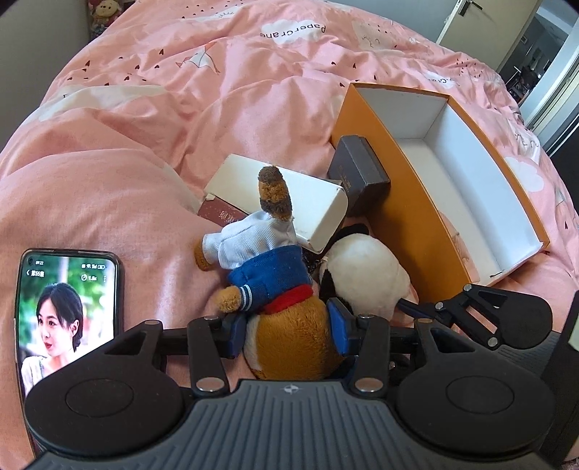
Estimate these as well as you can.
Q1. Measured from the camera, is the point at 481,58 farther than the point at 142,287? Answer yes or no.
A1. yes

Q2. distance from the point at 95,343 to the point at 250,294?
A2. approx. 8.6 centimeters

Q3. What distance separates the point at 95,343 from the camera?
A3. approx. 10.2 centimeters

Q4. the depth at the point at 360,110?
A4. approx. 30.7 centimeters

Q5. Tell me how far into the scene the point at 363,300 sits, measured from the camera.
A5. approx. 22.4 centimeters

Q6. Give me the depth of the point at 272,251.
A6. approx. 13.5 centimeters

